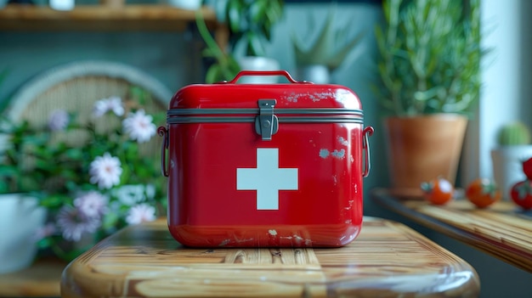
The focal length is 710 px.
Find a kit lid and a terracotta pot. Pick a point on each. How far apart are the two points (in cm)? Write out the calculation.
Kit lid: at (264, 91), depth ≈ 88.9 cm
Terracotta pot: at (423, 149), depth ≈ 135.6 cm
Gap in the image plane ≈ 31.1 cm
Depth gap = 135.6 - 88.9 = 46.7 cm
Total distance = √(gap in the image plane² + depth gap²) = √(31.1² + 46.7²) = 56.1 cm
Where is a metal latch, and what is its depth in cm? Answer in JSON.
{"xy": [266, 119], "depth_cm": 88.0}
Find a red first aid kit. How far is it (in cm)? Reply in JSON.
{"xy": [264, 164], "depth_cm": 89.0}
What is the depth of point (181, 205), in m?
0.894
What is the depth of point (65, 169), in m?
1.414
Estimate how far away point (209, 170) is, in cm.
89.0
